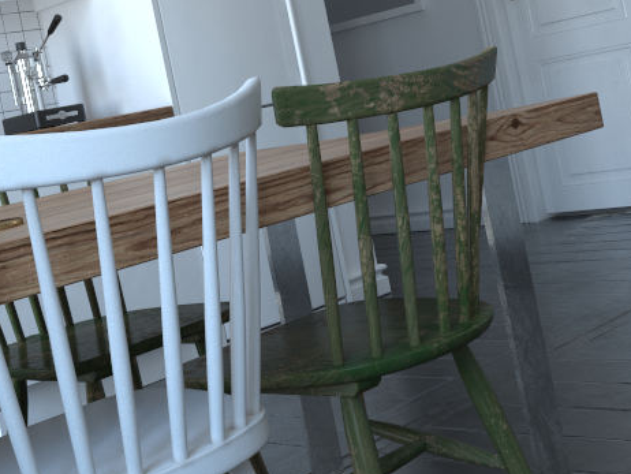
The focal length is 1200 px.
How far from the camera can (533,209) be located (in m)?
5.86

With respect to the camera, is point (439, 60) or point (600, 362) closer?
point (600, 362)

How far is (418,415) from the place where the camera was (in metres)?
2.95

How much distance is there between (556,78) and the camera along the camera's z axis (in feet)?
18.6

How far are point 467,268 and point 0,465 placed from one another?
672 mm

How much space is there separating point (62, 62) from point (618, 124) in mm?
2548

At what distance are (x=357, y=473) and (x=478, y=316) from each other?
289 mm

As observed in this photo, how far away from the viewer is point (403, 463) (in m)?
1.93

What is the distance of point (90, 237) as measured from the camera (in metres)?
1.36

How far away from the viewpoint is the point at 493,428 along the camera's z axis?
6.08 ft

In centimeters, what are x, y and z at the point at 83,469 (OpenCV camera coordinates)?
(-24, 24, 130)

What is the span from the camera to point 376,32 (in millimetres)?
6390

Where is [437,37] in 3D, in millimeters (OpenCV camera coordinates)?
(627, -1022, 6086)

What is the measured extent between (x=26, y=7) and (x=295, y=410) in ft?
6.77

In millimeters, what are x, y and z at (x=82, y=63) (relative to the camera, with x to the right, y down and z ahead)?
(-845, -633, 4398)

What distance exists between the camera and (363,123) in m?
6.61

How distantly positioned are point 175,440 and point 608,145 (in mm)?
4512

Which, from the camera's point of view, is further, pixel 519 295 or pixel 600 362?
pixel 600 362

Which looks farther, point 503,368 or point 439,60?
point 439,60

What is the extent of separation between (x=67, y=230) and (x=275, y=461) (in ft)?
5.33

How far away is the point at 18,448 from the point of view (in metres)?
1.28

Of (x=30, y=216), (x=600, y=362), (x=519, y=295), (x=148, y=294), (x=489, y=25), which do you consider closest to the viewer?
(x=30, y=216)

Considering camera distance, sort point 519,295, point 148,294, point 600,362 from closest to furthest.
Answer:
1. point 519,295
2. point 600,362
3. point 148,294
